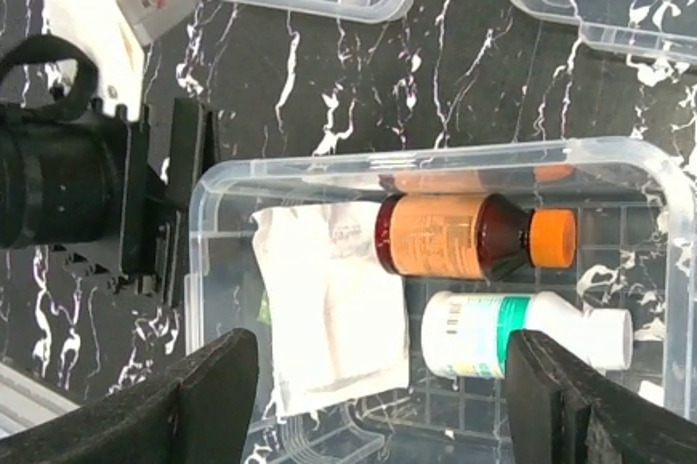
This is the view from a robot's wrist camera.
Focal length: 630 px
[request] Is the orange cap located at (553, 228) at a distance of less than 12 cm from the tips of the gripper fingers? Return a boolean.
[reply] False
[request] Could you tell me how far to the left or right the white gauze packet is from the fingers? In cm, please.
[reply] My estimate is 2.9 cm left.
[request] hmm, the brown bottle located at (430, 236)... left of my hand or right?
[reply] Easy: right.
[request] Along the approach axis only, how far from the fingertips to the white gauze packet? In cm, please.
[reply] Close to 10.4 cm.
